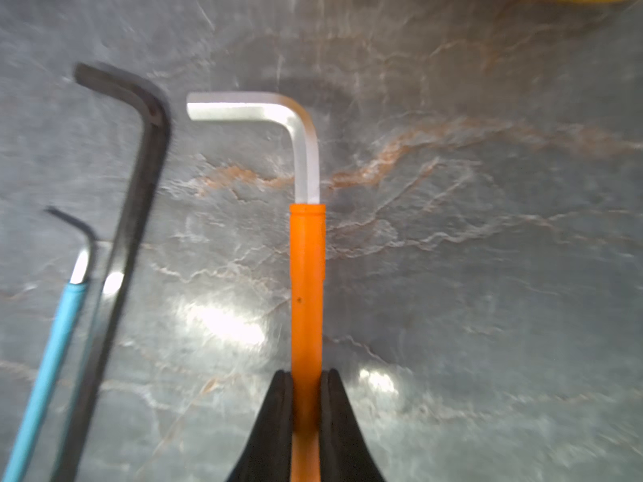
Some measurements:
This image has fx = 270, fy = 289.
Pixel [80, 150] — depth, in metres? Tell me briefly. Approximately 0.107 m.
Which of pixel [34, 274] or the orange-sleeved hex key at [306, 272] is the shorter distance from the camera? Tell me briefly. Closer: the orange-sleeved hex key at [306, 272]
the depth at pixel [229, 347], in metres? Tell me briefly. It's roughly 0.116 m from the lens.
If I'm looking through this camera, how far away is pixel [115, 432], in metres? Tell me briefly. Its depth is about 0.120 m.
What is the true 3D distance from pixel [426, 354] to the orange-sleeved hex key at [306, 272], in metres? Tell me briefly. It comes to 0.069 m.
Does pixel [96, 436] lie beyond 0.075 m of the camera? yes
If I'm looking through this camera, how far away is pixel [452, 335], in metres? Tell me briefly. The camera is 0.116 m from pixel [452, 335].
